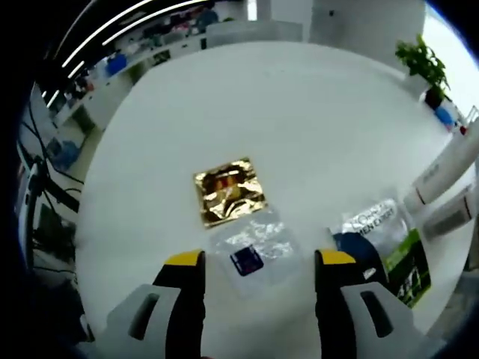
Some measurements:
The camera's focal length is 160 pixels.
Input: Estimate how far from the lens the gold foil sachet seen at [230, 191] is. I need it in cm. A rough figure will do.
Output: approx. 16 centimeters
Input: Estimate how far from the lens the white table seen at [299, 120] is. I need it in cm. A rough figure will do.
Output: approx. 21 centimeters
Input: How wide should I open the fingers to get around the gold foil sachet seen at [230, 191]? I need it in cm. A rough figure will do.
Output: approx. 6 centimeters
